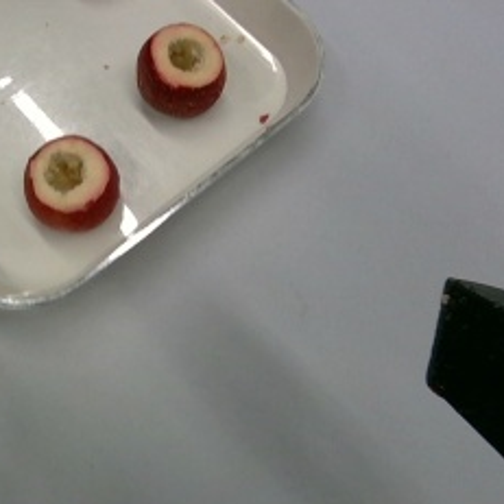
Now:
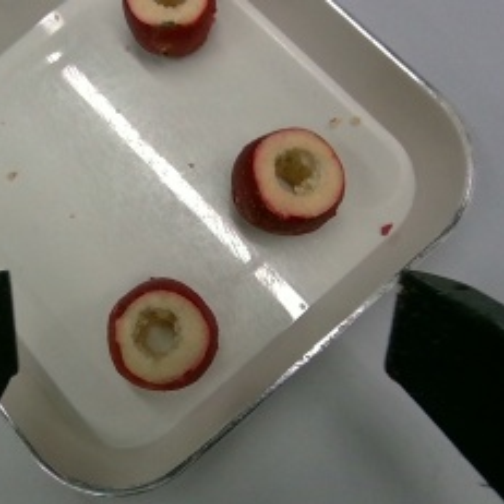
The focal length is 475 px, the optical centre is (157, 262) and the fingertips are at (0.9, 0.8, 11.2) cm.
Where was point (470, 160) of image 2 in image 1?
[320, 54]
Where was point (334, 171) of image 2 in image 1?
[216, 55]
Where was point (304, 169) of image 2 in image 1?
[193, 58]
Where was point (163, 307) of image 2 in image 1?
[72, 152]
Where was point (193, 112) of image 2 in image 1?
[109, 28]
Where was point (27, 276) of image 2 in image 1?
out of view
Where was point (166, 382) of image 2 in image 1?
[71, 211]
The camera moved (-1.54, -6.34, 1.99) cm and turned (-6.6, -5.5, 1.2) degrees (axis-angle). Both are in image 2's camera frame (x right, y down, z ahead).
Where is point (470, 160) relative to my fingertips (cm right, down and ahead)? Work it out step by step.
In image 1: (320, 54)
Lens distortion: small
Without the rotation = (320, 54) rotated by (6.6, 5.5, -1.2) degrees = (380, -30)
Parallax in y = -30 - 160 = -190 px
Pixels from centre = -30 - 262 = -292 px
Depth = (focal length * move down - pixels from centre * move ahead) / parallax = (475 * (-6.34) - (-292) * 1.99) / (-190) = (-3011.5 - (-581.08)) / (-190) = -2430.42 / (-190) = 12.8 cm
Right of the camera = (x - centre x) * depth / focal length = (470 - 157) * 12.8 / 475 = 8.4 cm
Down from the camera = (y - centre y) * depth / focal length = (160 - 262) * 12.8 / 475 = -2.7 cm
From the fingertips = (right, down, depth) - fingertips = (8.4, -2.7, 12.8) - (0.9, 0.8, 11.2) = (7.5, -3.5, 1.6) cm
If I closed now, would that point be between the fingertips? no
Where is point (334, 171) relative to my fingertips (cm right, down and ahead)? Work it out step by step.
In image 1: (216, 55)
Lens distortion: small
Without the rotation = (216, 55) rotated by (6.6, 5.5, -1.2) degrees = (263, -20)
Parallax in y = -20 - 171 = -191 px
Pixels from centre = -20 - 262 = -282 px
Depth = (focal length * move down - pixels from centre * move ahead) / parallax = (475 * (-6.34) - (-282) * 1.99) / (-191) = (-3011.5 - (-561.18)) / (-191) = -2450.32 / (-191) = 12.8 cm
Right of the camera = (x - centre x) * depth / focal length = (334 - 157) * 12.8 / 475 = 4.8 cm
Down from the camera = (y - centre y) * depth / focal length = (171 - 262) * 12.8 / 475 = -2.5 cm
From the fingertips = (right, down, depth) - fingertips = (4.8, -2.5, 12.8) - (0.9, 0.8, 11.2) = (3.9, -3.3, 1.6) cm
If I closed now, would that point be between the fingertips? no
